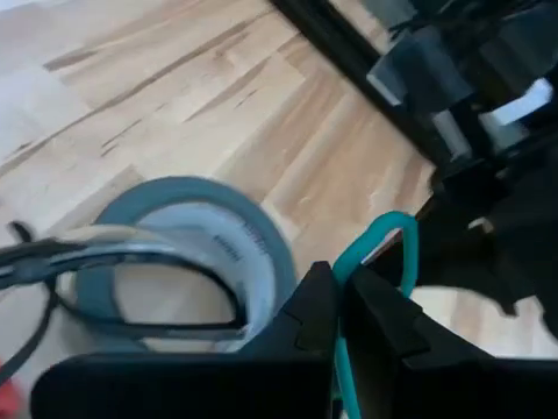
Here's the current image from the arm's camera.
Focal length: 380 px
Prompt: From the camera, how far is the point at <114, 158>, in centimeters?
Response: 25.9

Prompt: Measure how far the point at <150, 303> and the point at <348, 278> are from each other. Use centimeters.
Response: 17.5

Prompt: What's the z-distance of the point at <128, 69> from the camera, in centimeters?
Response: 29.6

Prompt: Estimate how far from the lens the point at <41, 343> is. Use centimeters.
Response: 19.6

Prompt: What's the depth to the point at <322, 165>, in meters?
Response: 0.362

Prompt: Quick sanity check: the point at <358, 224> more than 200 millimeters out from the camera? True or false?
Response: True

